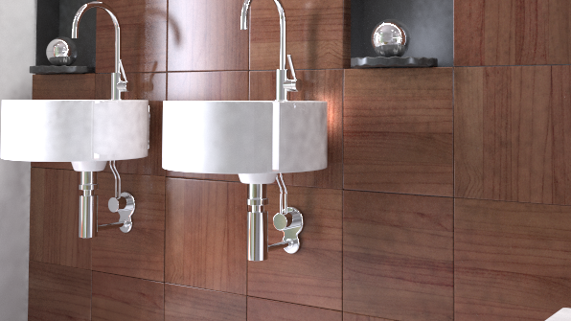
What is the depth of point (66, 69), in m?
2.842
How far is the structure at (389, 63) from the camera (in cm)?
217.0
